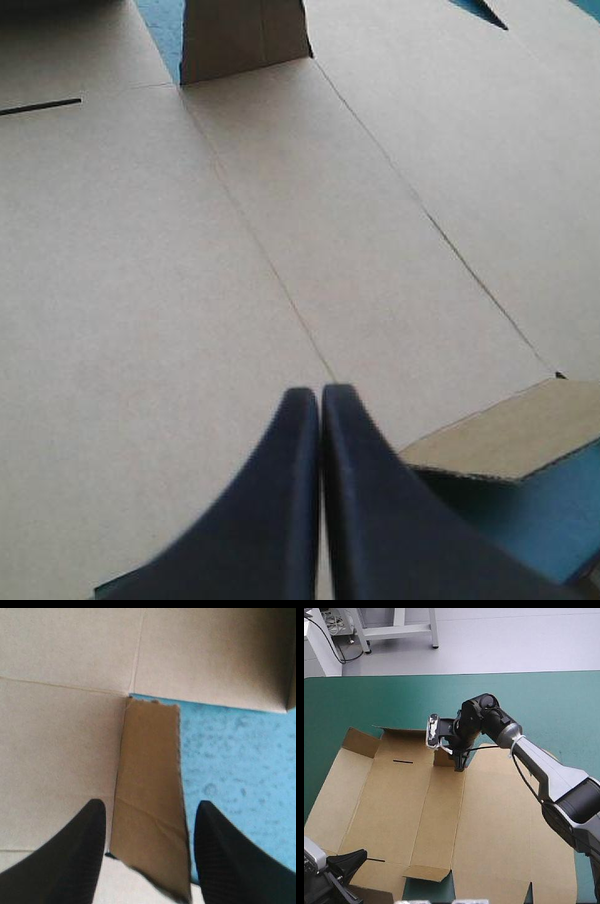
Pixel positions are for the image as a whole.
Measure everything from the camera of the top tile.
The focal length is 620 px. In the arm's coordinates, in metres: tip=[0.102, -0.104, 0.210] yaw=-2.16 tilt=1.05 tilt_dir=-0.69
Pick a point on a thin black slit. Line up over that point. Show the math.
Thin black slit: pixel (29, 108)
Going straight down, the gripper lands at: (262, 594)
Gap right in the picture ≈ -0.147 m
Gap up in the picture ≈ 0.259 m
Picture right, in the arm's axes = (cos(yaw), sin(yaw)) = (cos(-2.16), sin(-2.16)) = (-0.556, -0.831)
Picture up, in the arm's axes = (-sin(yaw), cos(yaw)) = (0.831, -0.556)
Move = gap right × picture right + gap up × picture up = -0.147 × (-0.556, -0.831) + 0.259 × (0.831, -0.556) = (0.297, -0.022) m
Goal = tip + move = (0.102, -0.104) + (0.297, -0.022) = (0.399, -0.126) m
Length of the move = √(0.297² + (-0.022)²) = 0.298 m
Lined up to begin with (within 0.02 m)? 0.298 ≥ 0.02, so no
